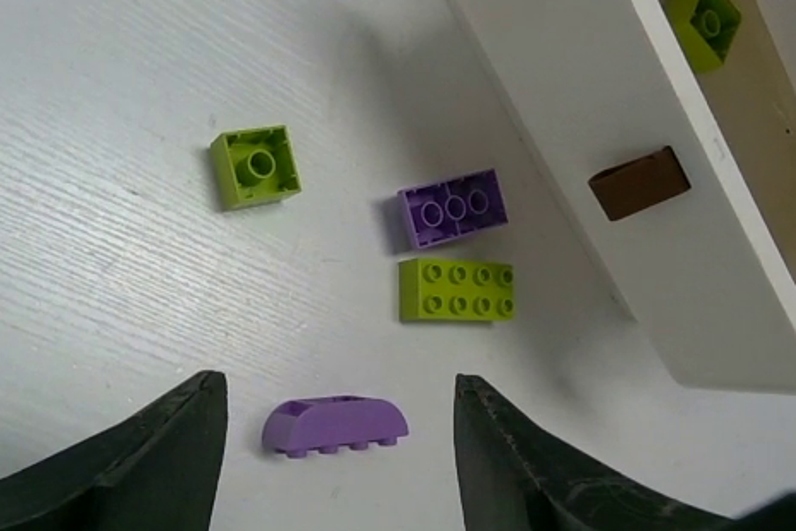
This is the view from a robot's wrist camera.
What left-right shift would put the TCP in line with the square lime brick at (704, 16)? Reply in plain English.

Around 17 centimetres to the right.

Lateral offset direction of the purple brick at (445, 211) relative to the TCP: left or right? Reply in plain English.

The answer is right.

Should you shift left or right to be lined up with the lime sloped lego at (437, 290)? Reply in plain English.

Confirmed: right.

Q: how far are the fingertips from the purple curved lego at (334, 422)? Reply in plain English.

About 16 centimetres.

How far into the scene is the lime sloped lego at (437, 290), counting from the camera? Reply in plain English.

Looks like 35 centimetres.

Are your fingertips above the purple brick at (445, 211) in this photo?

No.

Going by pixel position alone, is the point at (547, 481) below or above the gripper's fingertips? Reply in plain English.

The point at (547, 481) appears below the gripper's fingertips in the camera image.

